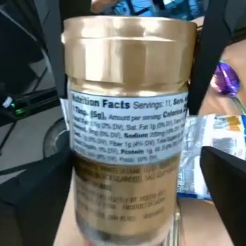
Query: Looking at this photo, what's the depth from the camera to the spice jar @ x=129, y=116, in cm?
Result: 8
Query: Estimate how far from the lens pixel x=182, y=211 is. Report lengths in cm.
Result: 25
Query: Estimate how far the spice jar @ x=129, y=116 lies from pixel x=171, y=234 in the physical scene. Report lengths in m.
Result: 0.20
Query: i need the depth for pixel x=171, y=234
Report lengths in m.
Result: 0.23
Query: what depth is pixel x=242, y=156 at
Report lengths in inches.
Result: 9
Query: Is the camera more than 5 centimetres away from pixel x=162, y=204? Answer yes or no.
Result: yes
